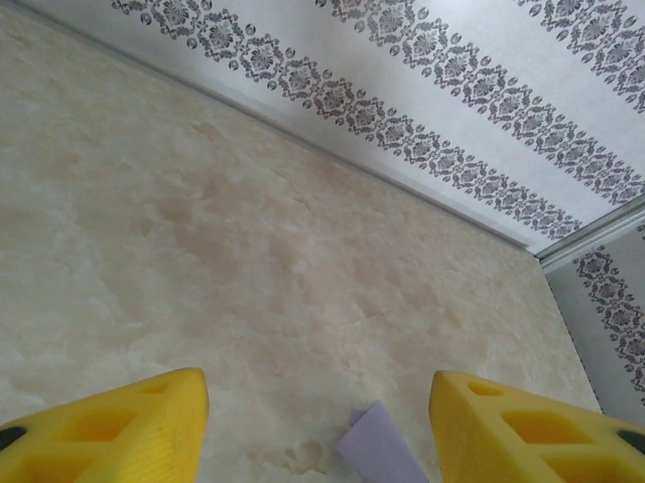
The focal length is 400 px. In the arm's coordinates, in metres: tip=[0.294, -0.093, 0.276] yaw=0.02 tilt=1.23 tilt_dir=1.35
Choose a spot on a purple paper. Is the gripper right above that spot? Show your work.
Purple paper: at (373, 447)
Where the gripper would land: below the image
Offset right in the image ≈ 0.236 m
Offset up in the image ≈ 0.066 m
Image right, in the arm's axes = (cos(yaw), sin(yaw)) = (cos(0.02), sin(0.02)) = (1.000, 0.020)
Image up, in the arm's axes = (-sin(yaw), cos(yaw)) = (-0.020, 1.000)
Move = offset right × image right + offset up × image up = 0.236 × (1.000, 0.020) + 0.066 × (-0.020, 1.000) = (0.235, 0.071) m
Target = tip + move = (0.294, -0.093) + (0.235, 0.071) = (0.529, -0.022) m
Length of the move = √(0.235² + 0.071²) = 0.245 m
Lined up (within 0.02 m)? 0.245 ≥ 0.02, so no
